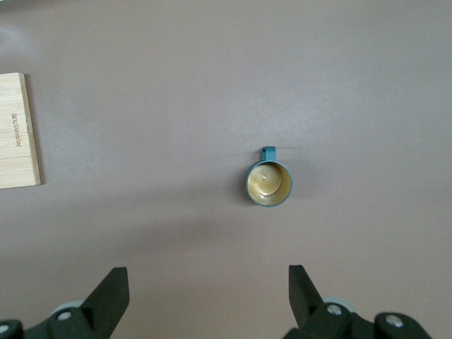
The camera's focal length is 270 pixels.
the cup left-right offset ... right 101 millimetres
